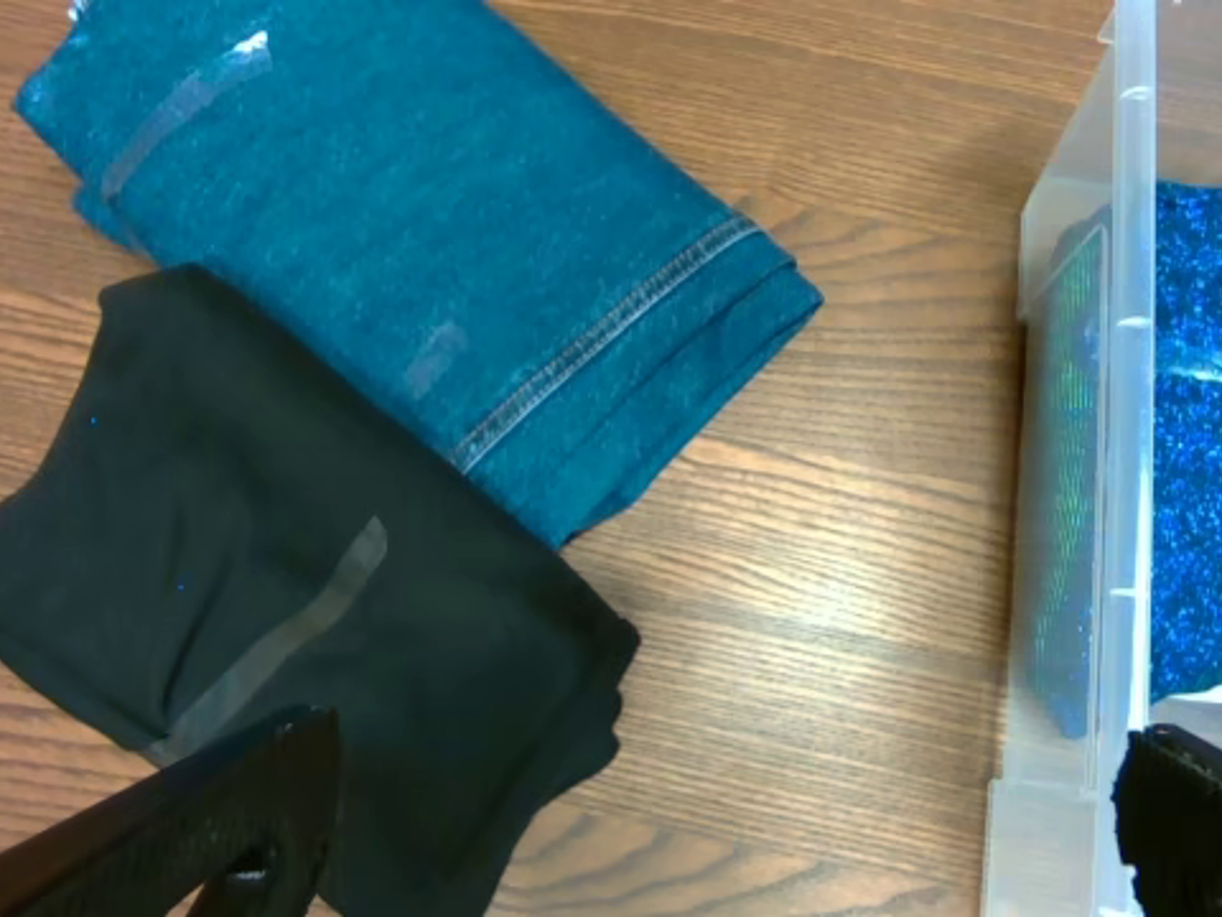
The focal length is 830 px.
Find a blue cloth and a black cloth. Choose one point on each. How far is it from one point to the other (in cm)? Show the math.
Blue cloth: pixel (339, 149), depth: about 32.9 cm
Black cloth: pixel (204, 500), depth: about 30.0 cm
Gap in the image plane: about 14.4 cm
Depth gap = 32.9 - 30.0 = 2.9 cm
Total distance = sqrt(gap in the image plane^2 + depth gap^2) = sqrt(14.4^2 + 2.9^2) = 14.7 cm
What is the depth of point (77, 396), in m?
0.305
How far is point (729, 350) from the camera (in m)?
0.350
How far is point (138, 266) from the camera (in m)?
0.371
